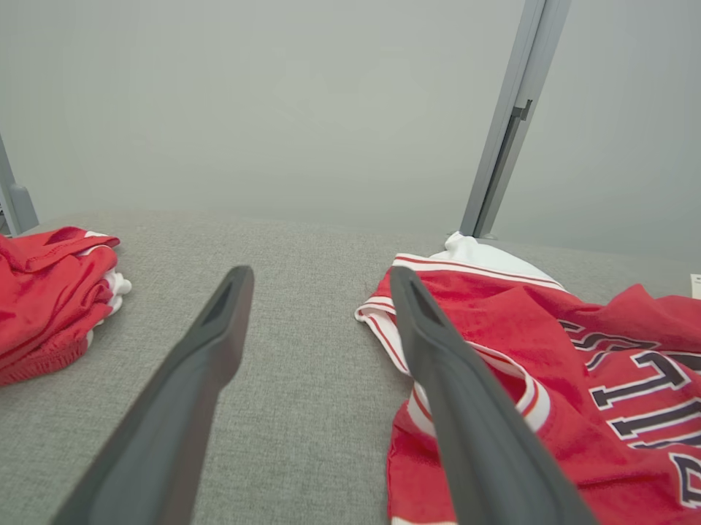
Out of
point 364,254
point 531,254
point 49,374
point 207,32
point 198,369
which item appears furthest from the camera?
point 207,32

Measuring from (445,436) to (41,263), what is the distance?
32.2 centimetres

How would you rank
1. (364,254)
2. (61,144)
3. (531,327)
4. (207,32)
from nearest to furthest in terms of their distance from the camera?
(531,327) < (364,254) < (207,32) < (61,144)

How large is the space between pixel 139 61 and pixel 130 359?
1.996 feet

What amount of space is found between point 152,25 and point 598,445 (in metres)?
0.777

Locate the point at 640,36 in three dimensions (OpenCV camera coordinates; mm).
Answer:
(465, -362, 561)

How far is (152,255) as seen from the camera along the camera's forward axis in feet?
1.081

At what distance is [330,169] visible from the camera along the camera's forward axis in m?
0.688

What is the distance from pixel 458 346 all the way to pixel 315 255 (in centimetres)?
28.9

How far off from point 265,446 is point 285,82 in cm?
59.5

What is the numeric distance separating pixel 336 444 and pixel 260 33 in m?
0.627

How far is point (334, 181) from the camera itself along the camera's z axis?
701 mm

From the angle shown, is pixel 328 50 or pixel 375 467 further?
pixel 328 50

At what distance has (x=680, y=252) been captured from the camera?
0.755 metres

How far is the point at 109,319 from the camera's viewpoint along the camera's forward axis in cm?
25.0

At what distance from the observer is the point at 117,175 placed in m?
0.708

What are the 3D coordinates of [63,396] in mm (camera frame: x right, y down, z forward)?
(-165, 78, 196)

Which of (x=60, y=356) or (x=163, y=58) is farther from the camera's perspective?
(x=163, y=58)

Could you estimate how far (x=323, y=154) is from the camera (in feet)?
2.209

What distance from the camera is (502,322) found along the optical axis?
0.260m

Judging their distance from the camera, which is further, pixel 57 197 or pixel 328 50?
pixel 57 197

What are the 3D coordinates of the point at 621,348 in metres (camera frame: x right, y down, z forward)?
(0.190, 0.060, 0.256)

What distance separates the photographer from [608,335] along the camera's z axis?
0.262 meters
